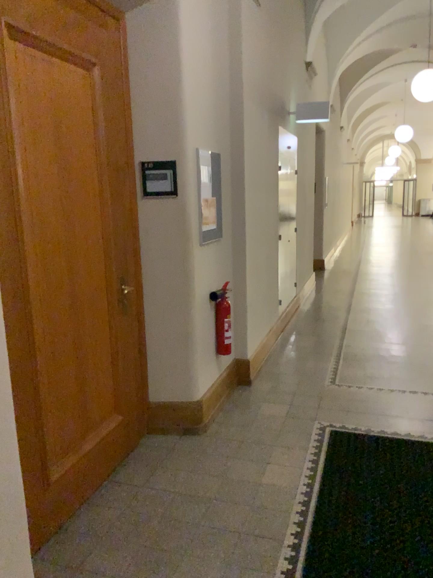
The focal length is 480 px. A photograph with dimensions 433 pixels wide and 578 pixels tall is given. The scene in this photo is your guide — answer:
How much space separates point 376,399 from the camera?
3508 mm

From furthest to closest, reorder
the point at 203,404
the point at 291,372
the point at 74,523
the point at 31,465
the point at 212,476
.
the point at 291,372 > the point at 203,404 > the point at 212,476 > the point at 74,523 > the point at 31,465

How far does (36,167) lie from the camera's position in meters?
2.01

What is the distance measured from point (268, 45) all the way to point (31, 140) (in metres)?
3.11

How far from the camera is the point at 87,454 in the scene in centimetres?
247

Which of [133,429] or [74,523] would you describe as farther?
[133,429]

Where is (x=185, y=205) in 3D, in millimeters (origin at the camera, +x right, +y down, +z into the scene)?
(-185, -467, 2889)

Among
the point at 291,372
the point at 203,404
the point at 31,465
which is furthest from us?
the point at 291,372

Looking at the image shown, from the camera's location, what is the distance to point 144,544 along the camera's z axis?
6.91 feet

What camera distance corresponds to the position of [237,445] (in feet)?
9.66

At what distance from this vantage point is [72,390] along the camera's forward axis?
233 centimetres

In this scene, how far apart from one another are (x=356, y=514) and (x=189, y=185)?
198cm

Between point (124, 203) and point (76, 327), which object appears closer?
point (76, 327)

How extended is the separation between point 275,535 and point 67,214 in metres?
1.75

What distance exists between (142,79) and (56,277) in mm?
1306

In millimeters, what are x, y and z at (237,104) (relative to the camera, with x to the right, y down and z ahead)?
(163, -1367, 3654)

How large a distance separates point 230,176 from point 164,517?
238 cm

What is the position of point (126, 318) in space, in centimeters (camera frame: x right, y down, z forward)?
(-52, 21, 280)

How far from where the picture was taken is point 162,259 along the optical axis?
2957 millimetres

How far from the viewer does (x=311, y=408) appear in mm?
3404

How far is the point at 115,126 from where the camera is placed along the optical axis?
268 centimetres

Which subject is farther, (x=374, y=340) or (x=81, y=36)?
(x=374, y=340)

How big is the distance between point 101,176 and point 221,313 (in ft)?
4.32
